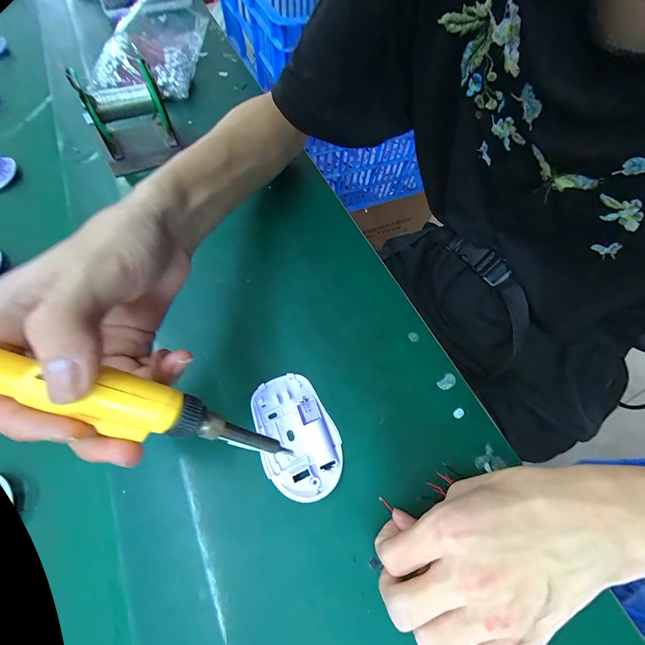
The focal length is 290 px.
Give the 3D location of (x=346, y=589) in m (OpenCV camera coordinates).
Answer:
(0.017, 0.185, 0.199)

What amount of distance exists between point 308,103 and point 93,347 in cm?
29.9

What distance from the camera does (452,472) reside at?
236mm

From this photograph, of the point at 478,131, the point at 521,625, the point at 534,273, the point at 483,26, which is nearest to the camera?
the point at 521,625

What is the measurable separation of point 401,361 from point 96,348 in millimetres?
236

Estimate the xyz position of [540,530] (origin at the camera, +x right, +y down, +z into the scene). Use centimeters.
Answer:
(11.9, 11.4, 15.8)

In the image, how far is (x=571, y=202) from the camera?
23.5 cm

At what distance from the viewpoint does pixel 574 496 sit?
0.164 meters

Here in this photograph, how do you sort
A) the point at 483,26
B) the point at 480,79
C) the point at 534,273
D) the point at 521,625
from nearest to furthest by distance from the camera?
the point at 521,625
the point at 483,26
the point at 480,79
the point at 534,273

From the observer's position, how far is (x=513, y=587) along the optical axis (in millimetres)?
149

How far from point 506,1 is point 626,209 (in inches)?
6.37

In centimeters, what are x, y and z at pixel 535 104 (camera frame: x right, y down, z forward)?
(14.7, -15.1, 19.9)

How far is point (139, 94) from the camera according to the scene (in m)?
0.326

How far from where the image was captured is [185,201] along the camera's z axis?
0.190 metres

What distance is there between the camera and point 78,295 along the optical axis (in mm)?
111

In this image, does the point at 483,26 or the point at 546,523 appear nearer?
the point at 546,523

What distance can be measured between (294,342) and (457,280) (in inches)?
9.12

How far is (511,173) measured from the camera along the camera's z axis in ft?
0.874

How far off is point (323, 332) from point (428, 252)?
0.207 meters

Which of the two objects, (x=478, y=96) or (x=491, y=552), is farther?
(x=478, y=96)

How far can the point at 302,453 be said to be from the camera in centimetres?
23.3

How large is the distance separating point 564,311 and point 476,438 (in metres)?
0.157

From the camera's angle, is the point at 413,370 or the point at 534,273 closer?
the point at 413,370
